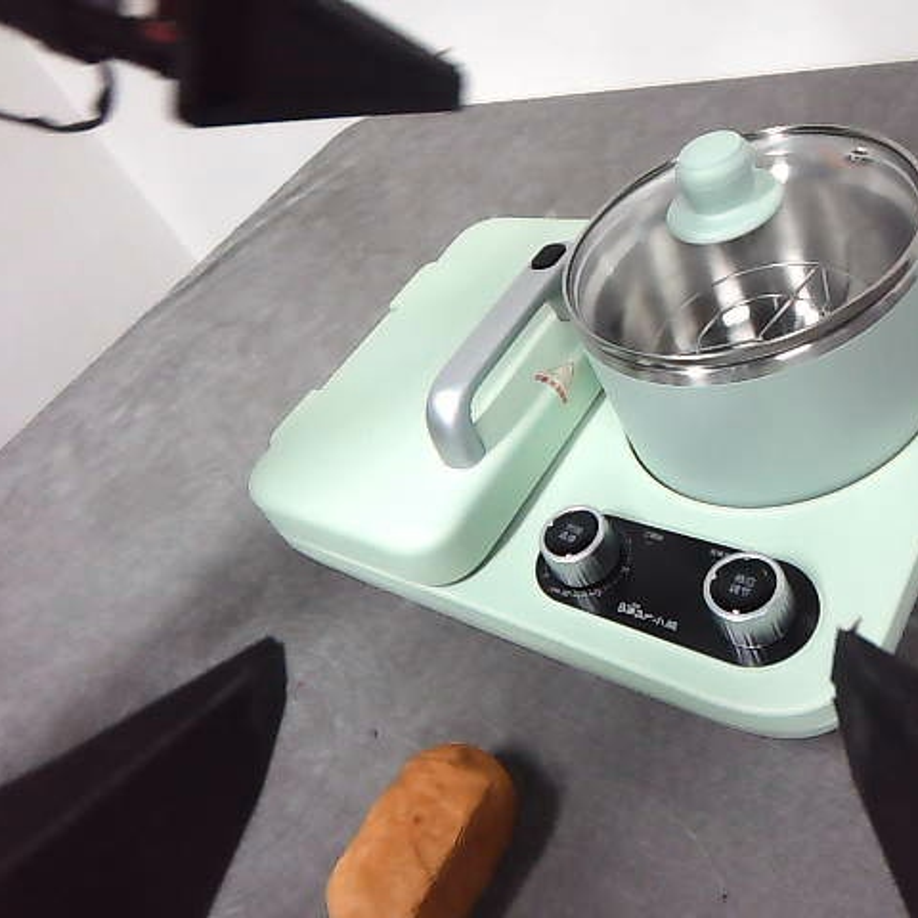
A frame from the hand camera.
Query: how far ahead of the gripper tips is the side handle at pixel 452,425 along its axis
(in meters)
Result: Around 0.287 m forward.
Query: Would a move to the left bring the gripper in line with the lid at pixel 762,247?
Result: No
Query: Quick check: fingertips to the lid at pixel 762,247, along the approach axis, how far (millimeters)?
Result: Approx. 251 mm.
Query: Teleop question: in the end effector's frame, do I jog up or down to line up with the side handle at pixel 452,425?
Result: You'd move down.
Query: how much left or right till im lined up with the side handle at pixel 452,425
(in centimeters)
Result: Looks like 5.1 cm left.
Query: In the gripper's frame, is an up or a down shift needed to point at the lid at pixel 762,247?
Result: Move up.
